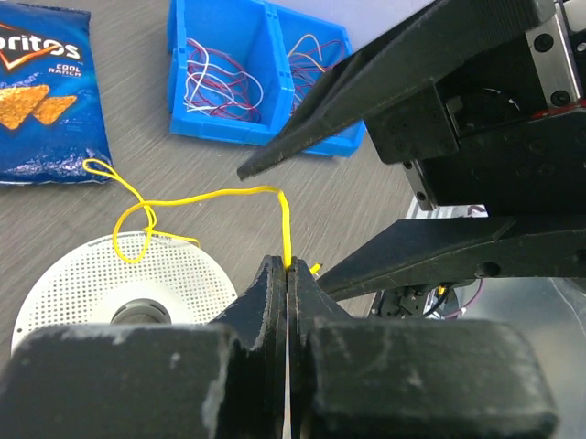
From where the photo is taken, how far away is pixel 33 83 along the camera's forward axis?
444 mm

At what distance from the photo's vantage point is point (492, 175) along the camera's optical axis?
15.2cm

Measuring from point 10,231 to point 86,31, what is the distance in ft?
1.080

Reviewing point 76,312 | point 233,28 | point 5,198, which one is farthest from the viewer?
point 233,28

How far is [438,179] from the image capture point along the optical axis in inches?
7.47

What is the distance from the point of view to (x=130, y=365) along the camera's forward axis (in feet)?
0.104

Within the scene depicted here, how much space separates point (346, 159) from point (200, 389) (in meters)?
0.660

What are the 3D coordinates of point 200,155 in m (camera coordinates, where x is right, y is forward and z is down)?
(-0.139, 0.538, -0.099)

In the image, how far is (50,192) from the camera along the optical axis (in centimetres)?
42.4

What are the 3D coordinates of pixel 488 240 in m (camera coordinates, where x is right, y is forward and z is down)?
(0.078, 0.143, 0.007)

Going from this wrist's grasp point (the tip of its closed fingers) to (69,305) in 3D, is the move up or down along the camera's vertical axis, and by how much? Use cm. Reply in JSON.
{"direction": "down", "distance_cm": 5.8}

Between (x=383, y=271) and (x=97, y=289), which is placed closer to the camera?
(x=383, y=271)

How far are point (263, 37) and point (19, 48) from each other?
1.113 feet

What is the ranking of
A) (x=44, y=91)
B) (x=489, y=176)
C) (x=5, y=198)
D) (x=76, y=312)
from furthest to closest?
1. (x=44, y=91)
2. (x=5, y=198)
3. (x=76, y=312)
4. (x=489, y=176)

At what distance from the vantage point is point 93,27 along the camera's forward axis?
566 millimetres

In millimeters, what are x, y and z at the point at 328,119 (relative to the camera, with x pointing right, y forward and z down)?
(13, 138, -39)

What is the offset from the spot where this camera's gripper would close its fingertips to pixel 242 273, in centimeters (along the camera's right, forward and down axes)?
(-6.5, 32.8, 5.2)

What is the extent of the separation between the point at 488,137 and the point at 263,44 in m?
0.531

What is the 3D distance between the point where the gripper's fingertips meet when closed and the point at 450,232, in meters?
0.076

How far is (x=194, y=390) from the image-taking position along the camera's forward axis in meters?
0.030

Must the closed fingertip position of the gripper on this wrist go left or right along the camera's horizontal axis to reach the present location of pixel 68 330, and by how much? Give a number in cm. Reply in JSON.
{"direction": "left", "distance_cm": 1.8}

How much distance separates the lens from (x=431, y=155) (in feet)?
0.555

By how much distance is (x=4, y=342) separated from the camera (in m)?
0.343

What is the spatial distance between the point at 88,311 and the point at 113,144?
0.829 ft

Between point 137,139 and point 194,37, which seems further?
point 194,37

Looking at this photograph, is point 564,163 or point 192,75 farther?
point 192,75

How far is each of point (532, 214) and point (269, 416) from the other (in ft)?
0.449
